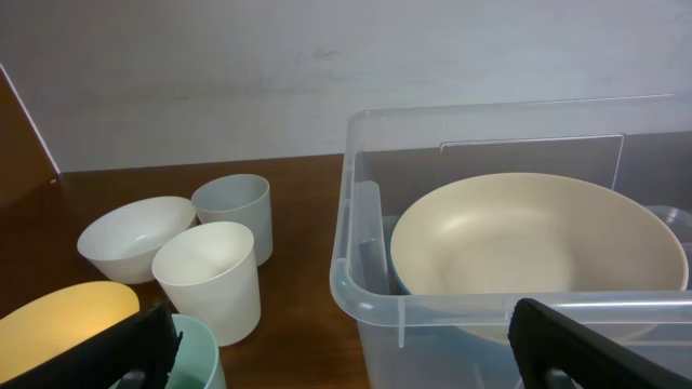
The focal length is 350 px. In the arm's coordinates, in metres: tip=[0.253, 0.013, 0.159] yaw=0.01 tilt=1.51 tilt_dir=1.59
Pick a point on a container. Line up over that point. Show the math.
Container: pixel (611, 142)
Going straight down, the gripper lands: below the picture
Gap right in the picture ≈ 0.272 m
Gap up in the picture ≈ 0.279 m
Picture right, in the arm's axes = (cos(yaw), sin(yaw)) = (cos(0.01), sin(0.01)) = (1.000, 0.010)
Picture up, in the arm's axes = (-sin(yaw), cos(yaw)) = (-0.010, 1.000)
Move = gap right × picture right + gap up × picture up = 0.272 × (1.000, 0.010) + 0.279 × (-0.010, 1.000) = (0.269, 0.282) m
New position = tip + move = (0.253, 0.013) + (0.269, 0.282) = (0.522, 0.295) m
Distance to move = √(0.269² + 0.282²) = 0.390 m
Lined up already (within 0.02 m)? 0.390 ≥ 0.02, so no
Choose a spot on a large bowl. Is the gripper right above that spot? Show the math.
Large bowl: pixel (510, 232)
Going straight down, the gripper lands: below the picture
Gap right in the picture ≈ 0.151 m
Gap up in the picture ≈ 0.215 m
Picture right, in the arm's axes = (cos(yaw), sin(yaw)) = (cos(0.01), sin(0.01)) = (1.000, 0.010)
Picture up, in the arm's axes = (-sin(yaw), cos(yaw)) = (-0.010, 1.000)
Move = gap right × picture right + gap up × picture up = 0.151 × (1.000, 0.010) + 0.215 × (-0.010, 1.000) = (0.149, 0.217) m
New position = tip + move = (0.253, 0.013) + (0.149, 0.217) = (0.402, 0.230) m
Distance to move = √(0.149² + 0.217²) = 0.263 m
Lined up (within 0.02 m)? 0.263 ≥ 0.02, so no
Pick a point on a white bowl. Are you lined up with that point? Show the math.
White bowl: pixel (123, 238)
Going straight down, the gripper lands: below the picture
Gap right in the picture ≈ -0.273 m
Gap up in the picture ≈ 0.264 m
Picture right, in the arm's axes = (cos(yaw), sin(yaw)) = (cos(0.01), sin(0.01)) = (1.000, 0.010)
Picture up, in the arm's axes = (-sin(yaw), cos(yaw)) = (-0.010, 1.000)
Move = gap right × picture right + gap up × picture up = -0.273 × (1.000, 0.010) + 0.264 × (-0.010, 1.000) = (-0.276, 0.261) m
New position = tip + move = (0.253, 0.013) + (-0.276, 0.261) = (-0.023, 0.274) m
Distance to move = √((-0.276)² + 0.261²) = 0.380 m
Lined up (within 0.02 m)? 0.380 ≥ 0.02, so no
